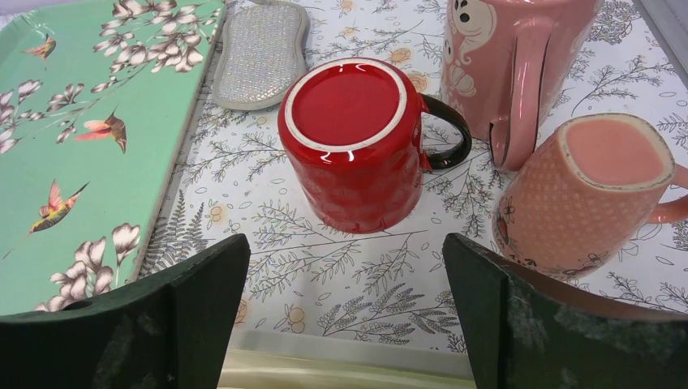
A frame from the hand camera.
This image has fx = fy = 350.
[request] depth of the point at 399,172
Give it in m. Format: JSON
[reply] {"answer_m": 0.201}
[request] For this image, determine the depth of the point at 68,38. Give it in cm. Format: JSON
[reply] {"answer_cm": 43.9}
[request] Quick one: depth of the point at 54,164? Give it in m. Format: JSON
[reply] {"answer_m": 0.328}
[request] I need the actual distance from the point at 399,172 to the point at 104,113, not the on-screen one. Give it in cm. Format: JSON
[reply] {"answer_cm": 32.5}
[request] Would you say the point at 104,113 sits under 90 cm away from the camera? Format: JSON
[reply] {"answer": true}
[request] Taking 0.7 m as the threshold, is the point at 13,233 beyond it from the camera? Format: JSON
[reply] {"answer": false}
